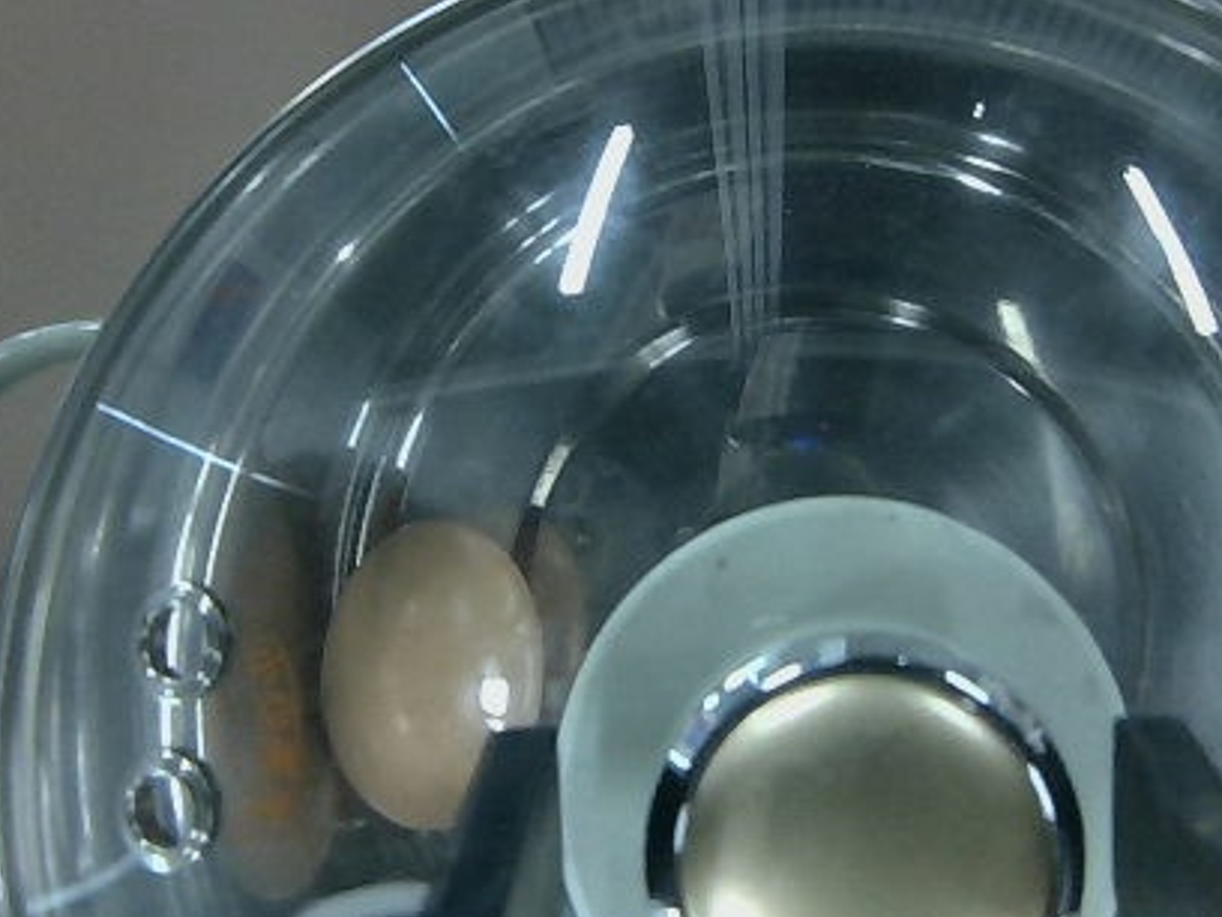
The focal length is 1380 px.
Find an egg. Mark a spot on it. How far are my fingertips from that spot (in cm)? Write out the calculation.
Where the fingertips would meet: pixel (833, 799), depth ≈ 16.0 cm
Egg: pixel (432, 654), depth ≈ 22.9 cm
Ahead = object depth − fingertip depth = 22.9 − 16.0 = 6.9 cm
Right of the fingertips ≈ -6.2 cm
Down from the fingertips ≈ 0.2 cm
Total distance = √(ahead² + right² + down²) = √(6.9² + (-6.2)² + 0.2²) = 9.3 cm
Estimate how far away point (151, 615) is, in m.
0.209
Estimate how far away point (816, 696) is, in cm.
13.7
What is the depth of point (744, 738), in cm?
13.7
